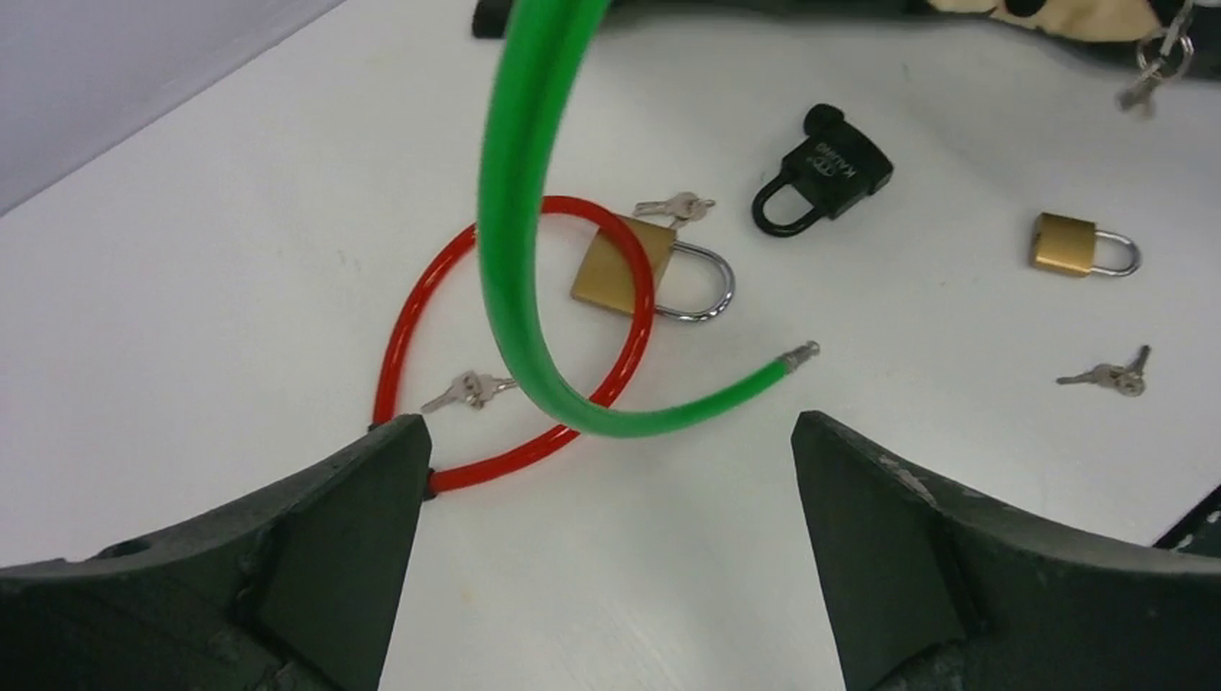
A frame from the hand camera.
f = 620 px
Actual length of the brass padlock seen at (1066, 236), please. I need it in m.
Answer:
0.064
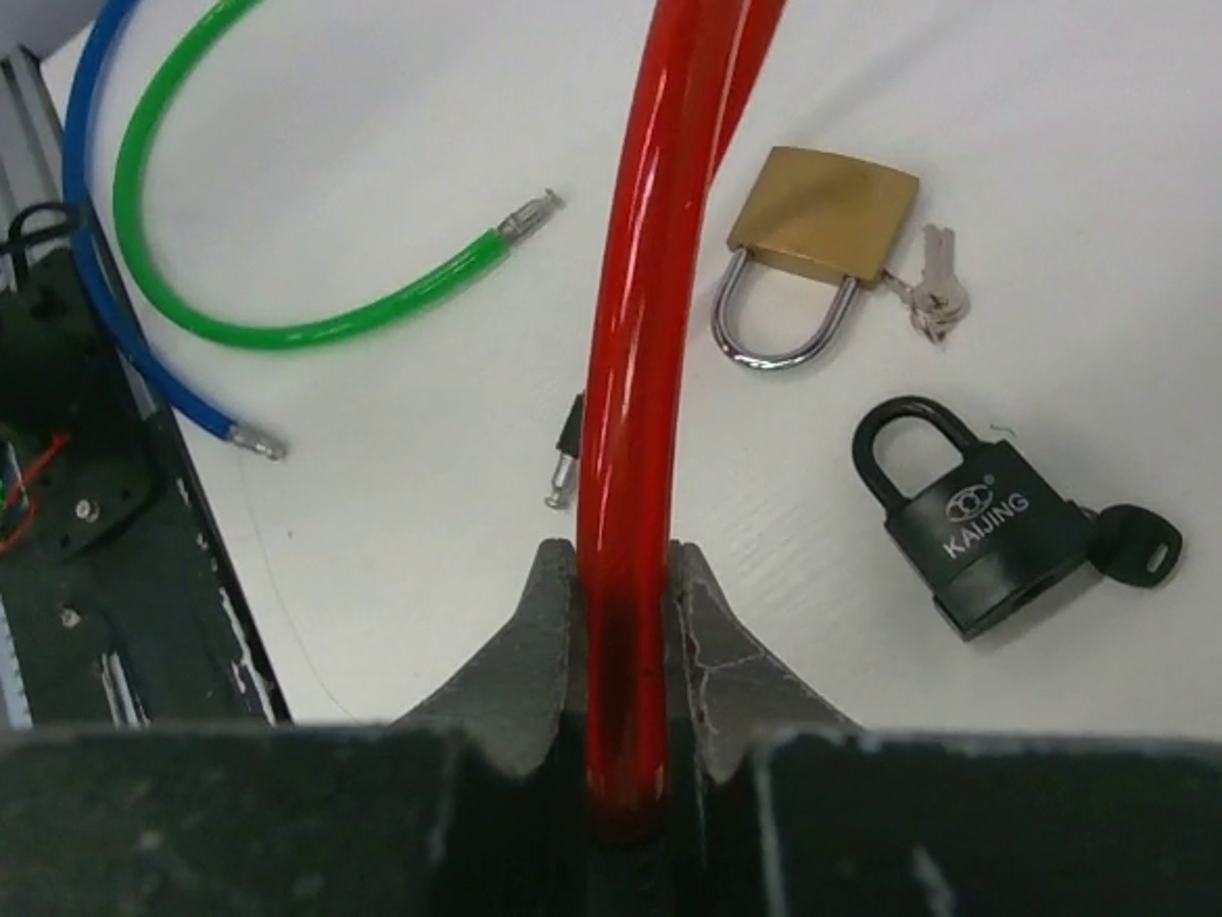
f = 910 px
Actual length of the black padlock seen at (995, 537), please. I need it in m.
Answer:
0.088
